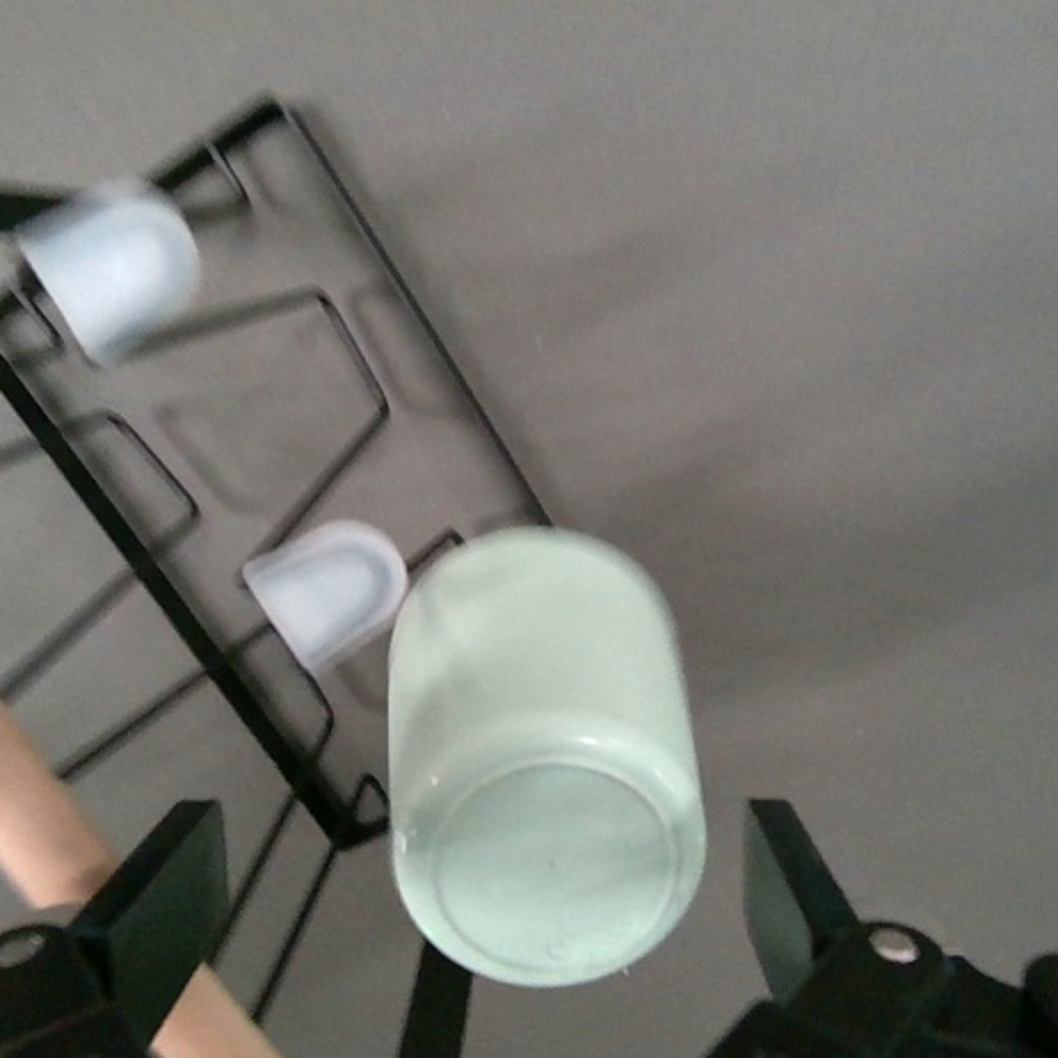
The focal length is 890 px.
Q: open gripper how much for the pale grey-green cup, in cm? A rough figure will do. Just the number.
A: 6
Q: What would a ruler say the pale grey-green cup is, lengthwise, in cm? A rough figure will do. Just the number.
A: 9
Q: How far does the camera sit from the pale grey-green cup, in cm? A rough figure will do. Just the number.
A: 15
